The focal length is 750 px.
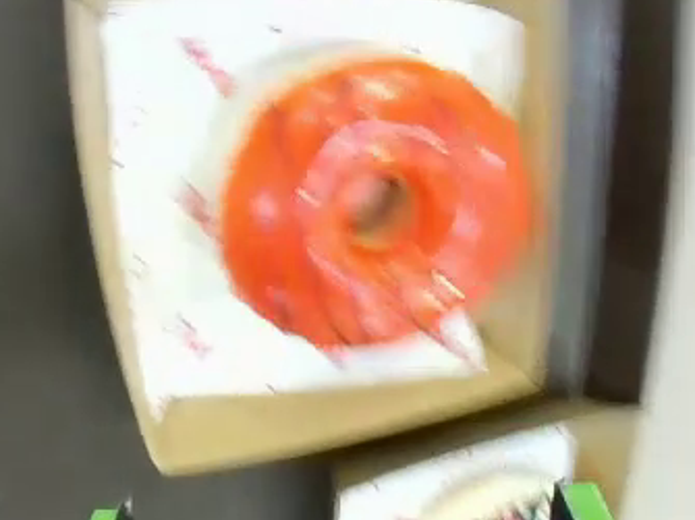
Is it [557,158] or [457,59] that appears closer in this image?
[457,59]

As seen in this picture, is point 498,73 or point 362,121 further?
point 498,73

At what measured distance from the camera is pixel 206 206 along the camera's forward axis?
0.732 ft

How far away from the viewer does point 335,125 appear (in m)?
0.195

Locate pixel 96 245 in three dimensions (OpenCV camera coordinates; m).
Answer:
(-0.073, -0.004, 0.210)

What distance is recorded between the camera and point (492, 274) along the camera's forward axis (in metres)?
0.229

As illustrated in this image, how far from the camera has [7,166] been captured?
20.9 cm

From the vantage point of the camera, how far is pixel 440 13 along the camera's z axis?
220 mm

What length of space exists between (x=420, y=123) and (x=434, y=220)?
0.097 ft

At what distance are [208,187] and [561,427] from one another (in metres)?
0.165

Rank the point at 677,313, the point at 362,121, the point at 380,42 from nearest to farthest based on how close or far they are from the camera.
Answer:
the point at 362,121 → the point at 380,42 → the point at 677,313

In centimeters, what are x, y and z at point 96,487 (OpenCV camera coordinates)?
(-9.2, 8.3, 25.7)

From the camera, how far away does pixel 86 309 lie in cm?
23.2

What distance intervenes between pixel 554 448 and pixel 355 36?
0.175 metres

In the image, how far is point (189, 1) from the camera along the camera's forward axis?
20.0 cm

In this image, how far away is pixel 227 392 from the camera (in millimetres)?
246

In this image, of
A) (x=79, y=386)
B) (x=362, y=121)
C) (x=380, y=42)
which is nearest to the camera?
(x=362, y=121)

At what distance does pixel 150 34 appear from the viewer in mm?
201

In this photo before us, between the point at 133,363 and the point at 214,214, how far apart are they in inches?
2.10

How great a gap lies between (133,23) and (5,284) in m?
0.091

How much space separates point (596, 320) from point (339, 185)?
0.487 ft

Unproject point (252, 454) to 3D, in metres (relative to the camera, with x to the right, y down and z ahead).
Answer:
(-0.031, 0.063, 0.238)

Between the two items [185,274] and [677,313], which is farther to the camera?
[677,313]
